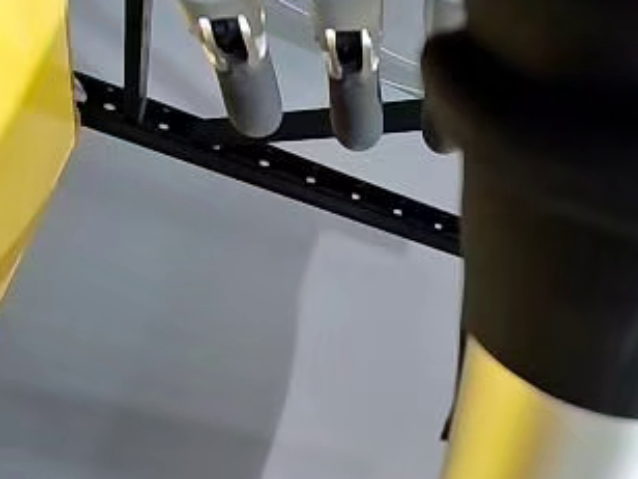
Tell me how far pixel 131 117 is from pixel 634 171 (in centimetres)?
68.0

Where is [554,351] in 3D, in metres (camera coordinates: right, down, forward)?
(0.024, 0.011, 0.061)

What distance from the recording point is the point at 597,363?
2.33 inches

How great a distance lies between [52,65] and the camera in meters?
0.509

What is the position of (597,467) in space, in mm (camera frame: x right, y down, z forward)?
(32, 26, 66)

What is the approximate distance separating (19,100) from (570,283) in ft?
1.532

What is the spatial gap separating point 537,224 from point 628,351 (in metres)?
0.016

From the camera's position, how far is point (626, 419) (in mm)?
61

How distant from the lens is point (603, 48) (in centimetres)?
4.7

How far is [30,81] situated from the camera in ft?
1.558

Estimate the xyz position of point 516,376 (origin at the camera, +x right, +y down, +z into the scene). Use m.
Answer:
(0.022, 0.015, 0.066)

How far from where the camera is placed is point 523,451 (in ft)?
0.230

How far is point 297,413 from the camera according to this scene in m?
0.874

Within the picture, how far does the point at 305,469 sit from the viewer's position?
844 millimetres

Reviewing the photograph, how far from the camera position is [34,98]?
0.490 meters
